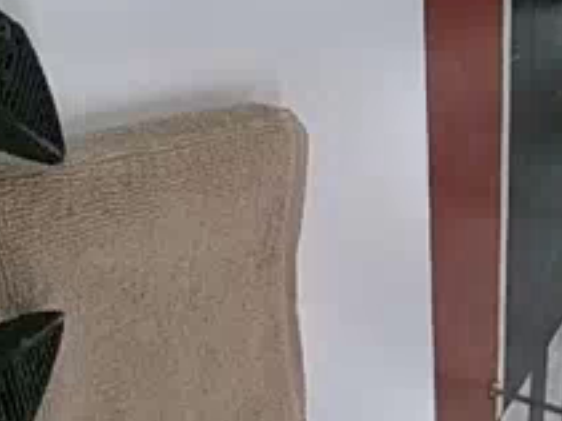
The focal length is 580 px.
real distance the spot at pixel 440,358 to the spot at pixel 243,62: 2.6 m
measured distance the spot at pixel 459,326 to the spot at pixel 526,3: 1.7 m
the spot at pixel 467,17 camera depth: 2.5 m
far object the spot at pixel 267,81 vs the spot at pixel 526,3: The spot at pixel 526,3
the spot at pixel 459,326 depth: 2.9 m
distance from camera to the spot at pixel 243,62: 0.3 m
the spot at pixel 440,358 depth (from camera): 2.7 m
